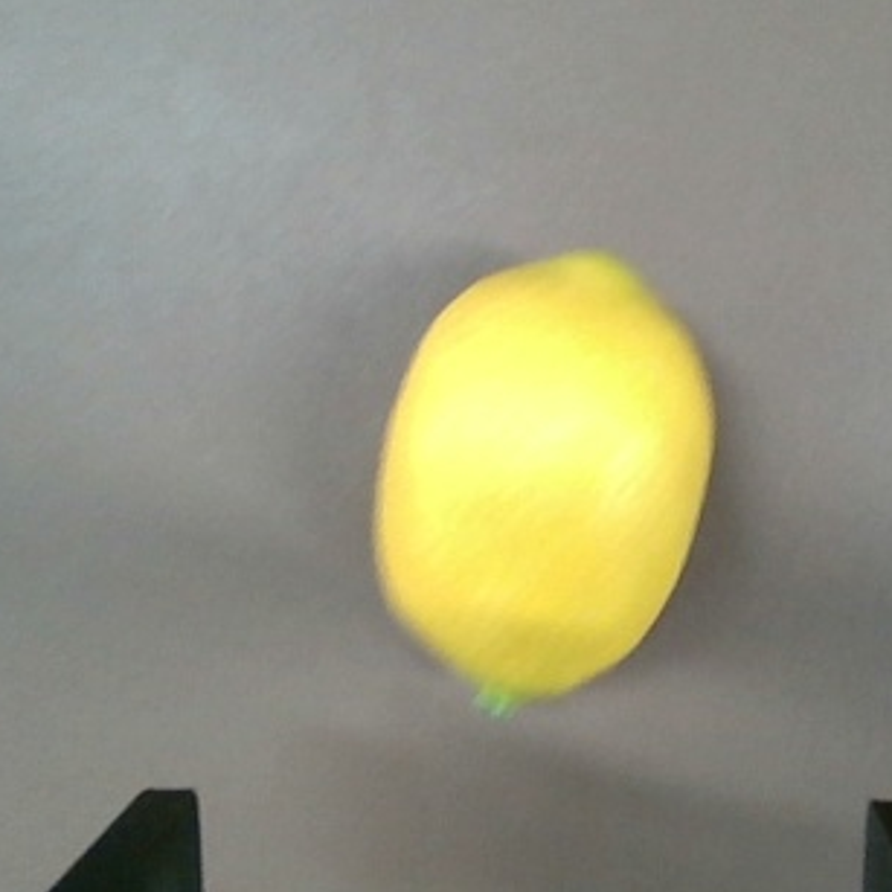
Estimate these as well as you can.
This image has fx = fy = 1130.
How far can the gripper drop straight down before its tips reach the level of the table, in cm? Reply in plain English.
The tips are 9.2 centimeters up.
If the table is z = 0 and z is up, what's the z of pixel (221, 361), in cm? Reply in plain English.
It's 0.0 centimeters up.
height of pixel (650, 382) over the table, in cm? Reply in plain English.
Its height is 5.8 centimeters.
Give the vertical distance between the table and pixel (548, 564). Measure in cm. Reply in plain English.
It's 5.9 centimeters up.
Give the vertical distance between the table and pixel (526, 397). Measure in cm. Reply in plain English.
Its height is 6.2 centimeters.
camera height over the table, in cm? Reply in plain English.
The camera is at 25.3 centimeters.
